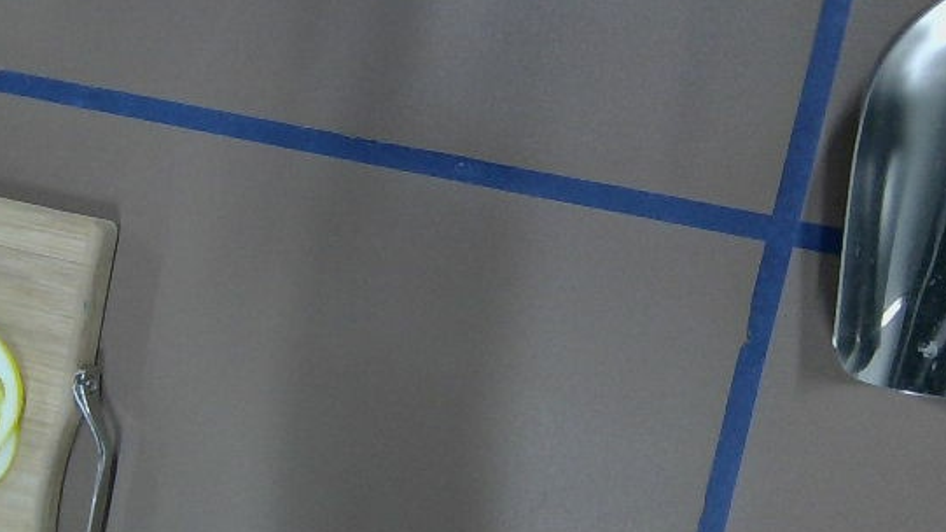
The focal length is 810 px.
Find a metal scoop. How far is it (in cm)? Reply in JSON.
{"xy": [897, 287], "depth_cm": 28.1}
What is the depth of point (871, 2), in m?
0.294
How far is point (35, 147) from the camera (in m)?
0.347
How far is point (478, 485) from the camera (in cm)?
32.5
